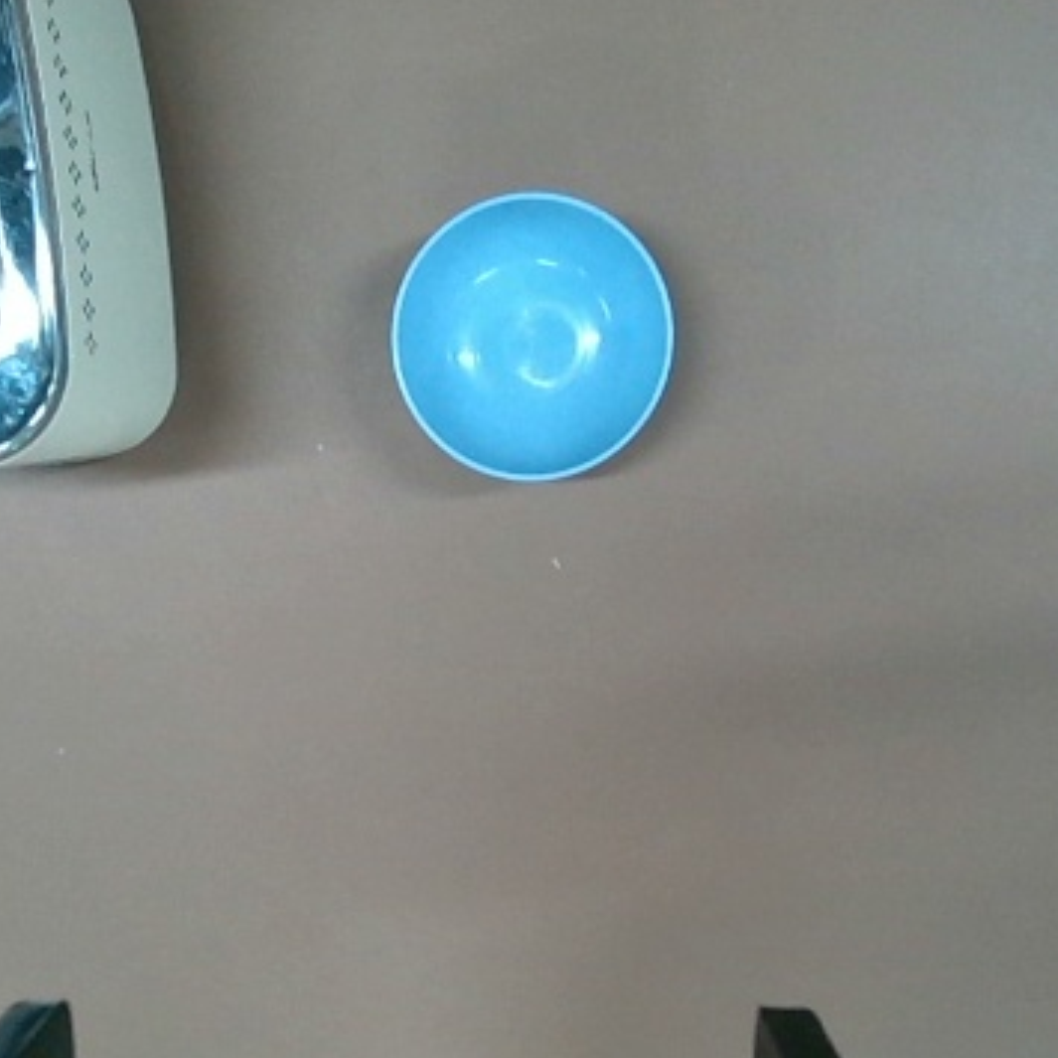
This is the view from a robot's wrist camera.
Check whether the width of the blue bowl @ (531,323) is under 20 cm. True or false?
True
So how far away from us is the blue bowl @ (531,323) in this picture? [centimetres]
58.1
